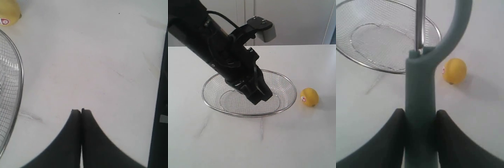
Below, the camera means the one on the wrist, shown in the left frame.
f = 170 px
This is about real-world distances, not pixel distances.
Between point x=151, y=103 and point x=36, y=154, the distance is 9.5 inches.
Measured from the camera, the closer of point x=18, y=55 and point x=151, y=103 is point x=18, y=55.
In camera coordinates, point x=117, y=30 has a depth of 15.4 inches.
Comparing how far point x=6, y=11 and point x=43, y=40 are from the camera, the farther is point x=43, y=40.
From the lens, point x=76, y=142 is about 3.1 inches away.
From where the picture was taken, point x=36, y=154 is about 11.6 inches away.
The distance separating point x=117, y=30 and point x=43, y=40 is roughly 6.7 inches.
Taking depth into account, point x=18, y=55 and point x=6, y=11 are 3.6 inches apart.
